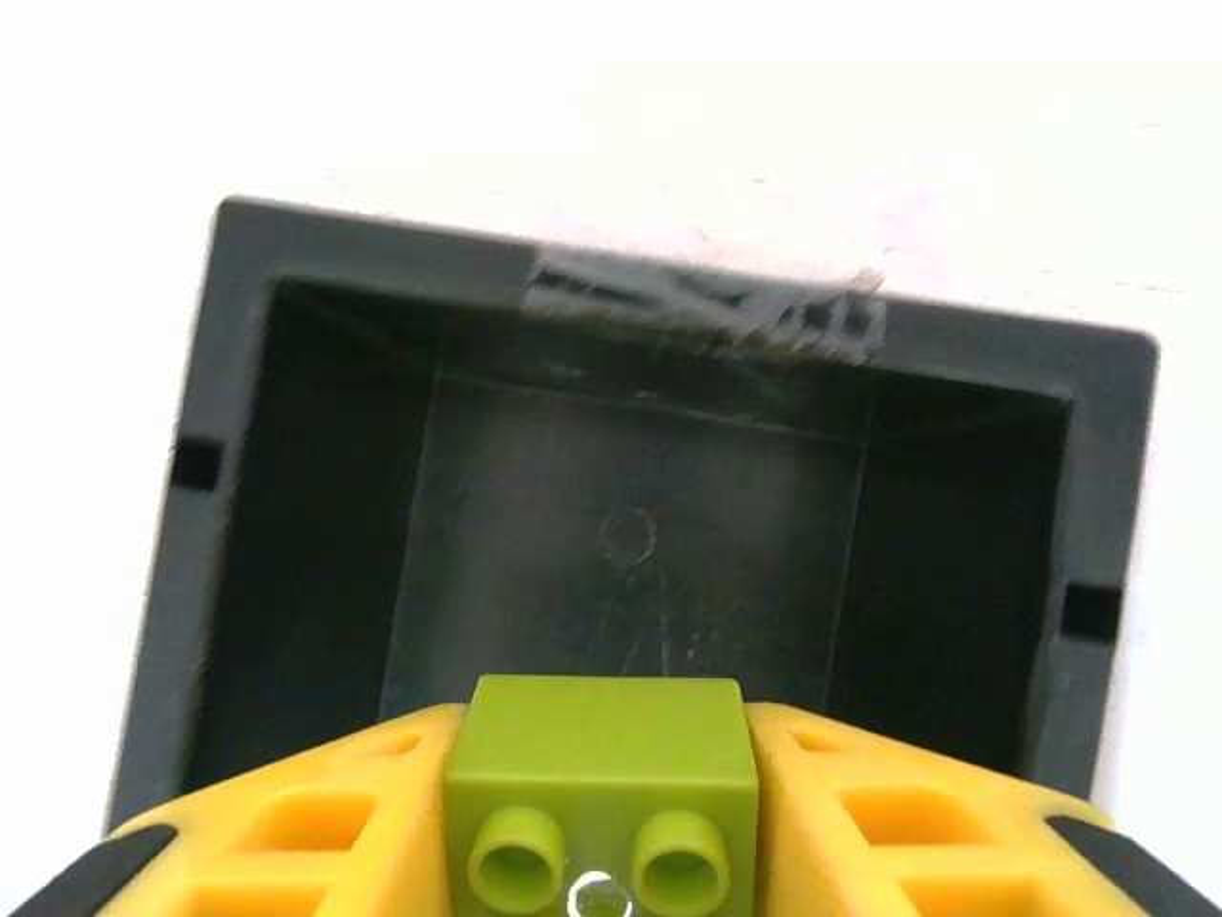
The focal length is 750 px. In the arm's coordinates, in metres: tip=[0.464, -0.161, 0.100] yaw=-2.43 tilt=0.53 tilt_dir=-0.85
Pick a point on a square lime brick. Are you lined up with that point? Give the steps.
Square lime brick: pixel (613, 788)
Spot straight below the gripper: (606, 744)
Gap right in the picture: about 0.001 m
Gap up in the picture: about 0.002 m
Picture right, in the arm's axes = (cos(yaw), sin(yaw)) = (cos(-2.43), sin(-2.43)) = (-0.757, -0.653)
Picture up, in the arm's axes = (-sin(yaw), cos(yaw)) = (0.653, -0.757)
Move = gap right * picture right + gap up * picture up = 0.001 * (-0.757, -0.653) + 0.002 * (0.653, -0.757) = (0.001, -0.002) m
New position = tip + move = (0.464, -0.161) + (0.001, -0.002) = (0.465, -0.163) m
Length of the move = sqrt(0.001^2 + (-0.002)^2) = 0.002 m
Lined up (within 0.02 m)? 0.002 < 0.02, so yes
